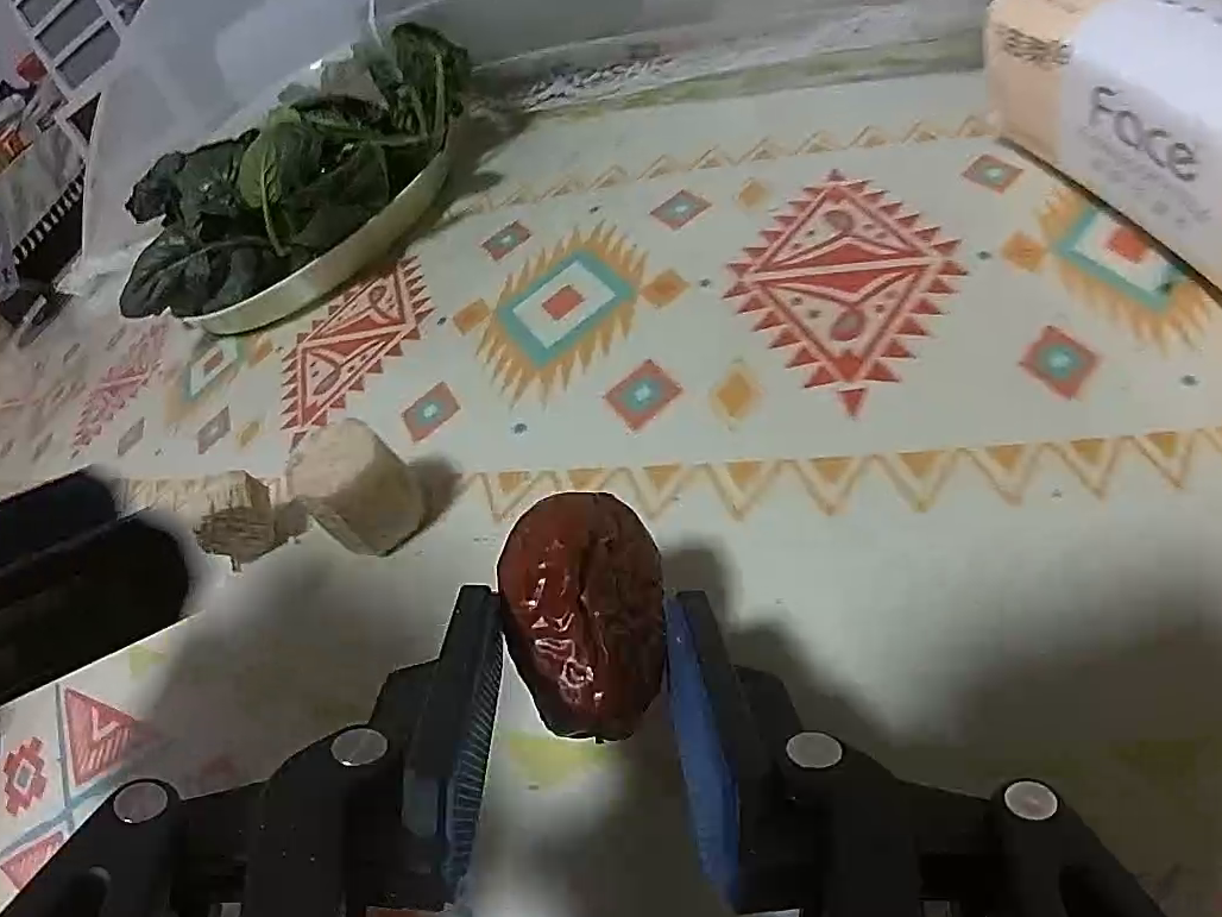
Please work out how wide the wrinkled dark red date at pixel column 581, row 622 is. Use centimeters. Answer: roughly 2.6 centimeters
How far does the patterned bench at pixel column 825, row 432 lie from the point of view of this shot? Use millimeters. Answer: roughly 169 millimeters
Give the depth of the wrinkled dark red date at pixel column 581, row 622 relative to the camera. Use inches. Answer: roughly 4.3 inches
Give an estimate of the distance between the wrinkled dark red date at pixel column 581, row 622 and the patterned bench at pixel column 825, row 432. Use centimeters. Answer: roughly 8.9 centimeters
